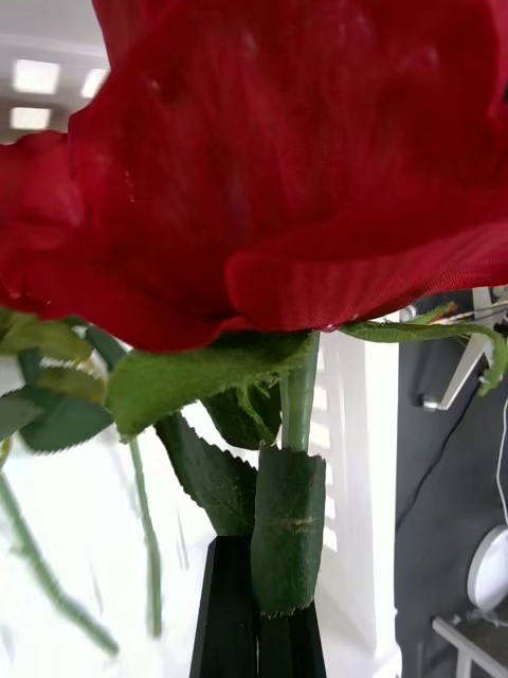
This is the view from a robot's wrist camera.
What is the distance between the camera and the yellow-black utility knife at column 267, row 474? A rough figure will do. Not visible
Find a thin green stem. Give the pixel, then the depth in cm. column 298, row 408, 8 centimeters
